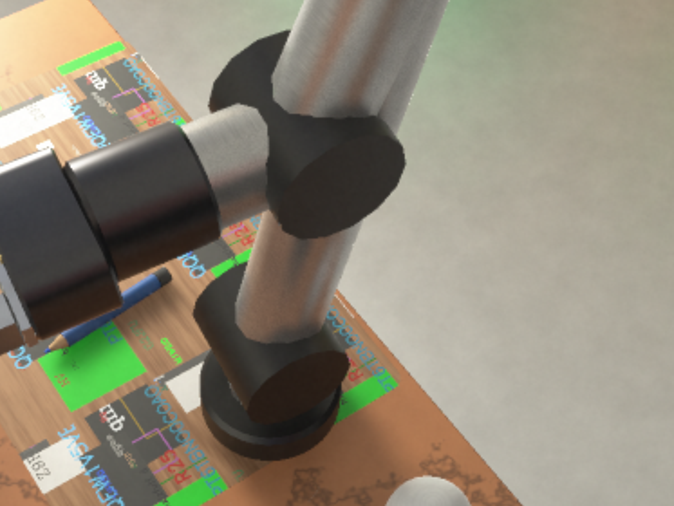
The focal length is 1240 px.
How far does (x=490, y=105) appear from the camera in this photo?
2107mm

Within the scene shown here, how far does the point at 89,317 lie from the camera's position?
0.683m

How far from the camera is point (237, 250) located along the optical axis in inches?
42.54

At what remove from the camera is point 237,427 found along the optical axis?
942 mm

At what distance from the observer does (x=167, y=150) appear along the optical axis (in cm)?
68.8

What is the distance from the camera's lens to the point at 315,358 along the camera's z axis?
876mm

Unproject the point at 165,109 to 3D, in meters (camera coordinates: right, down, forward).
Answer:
(-0.161, -0.135, 1.171)

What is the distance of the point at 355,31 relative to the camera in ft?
2.157

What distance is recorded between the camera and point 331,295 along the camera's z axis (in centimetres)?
85.4

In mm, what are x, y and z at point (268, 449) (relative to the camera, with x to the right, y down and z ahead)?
(-52, 149, 944)

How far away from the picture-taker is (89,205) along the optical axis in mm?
672
